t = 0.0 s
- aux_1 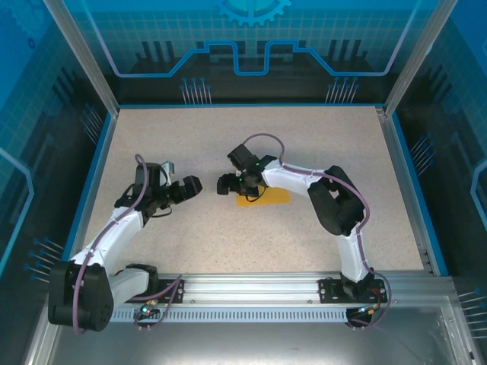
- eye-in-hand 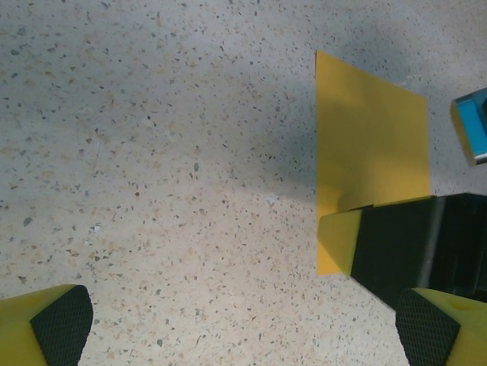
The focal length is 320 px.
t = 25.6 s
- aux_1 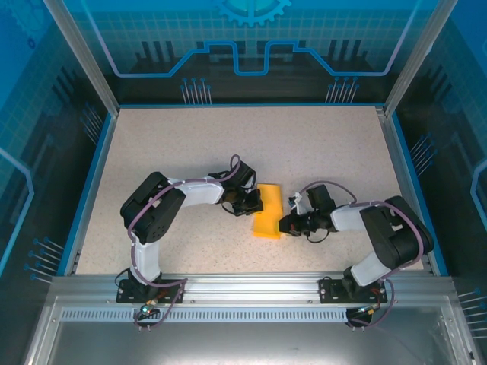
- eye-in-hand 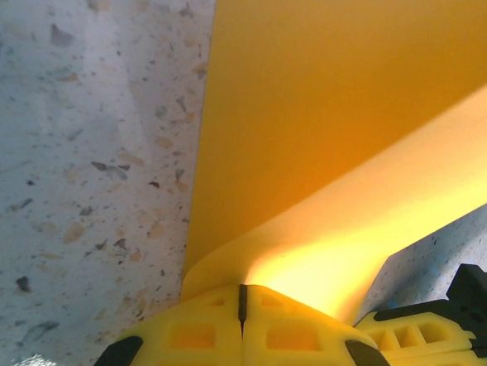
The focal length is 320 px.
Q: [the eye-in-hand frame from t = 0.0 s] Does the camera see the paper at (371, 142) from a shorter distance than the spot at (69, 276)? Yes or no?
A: No.
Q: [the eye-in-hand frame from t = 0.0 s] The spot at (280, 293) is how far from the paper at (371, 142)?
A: Approx. 0.175 m.
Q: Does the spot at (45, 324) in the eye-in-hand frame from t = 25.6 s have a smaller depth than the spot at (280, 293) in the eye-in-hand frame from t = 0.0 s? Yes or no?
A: Yes.
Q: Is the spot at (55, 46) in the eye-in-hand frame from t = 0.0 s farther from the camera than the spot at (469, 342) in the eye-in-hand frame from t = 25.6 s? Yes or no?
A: Yes.
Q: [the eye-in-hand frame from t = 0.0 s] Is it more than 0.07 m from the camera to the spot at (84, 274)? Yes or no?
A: Yes.
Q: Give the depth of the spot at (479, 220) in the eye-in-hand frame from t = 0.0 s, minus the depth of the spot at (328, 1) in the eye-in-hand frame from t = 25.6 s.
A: 0.076 m.
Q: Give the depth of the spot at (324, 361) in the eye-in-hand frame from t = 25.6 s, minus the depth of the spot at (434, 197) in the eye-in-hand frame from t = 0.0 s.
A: -0.092 m.
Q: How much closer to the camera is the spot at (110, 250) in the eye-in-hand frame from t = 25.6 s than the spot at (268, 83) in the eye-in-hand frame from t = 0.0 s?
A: 0.181 m.
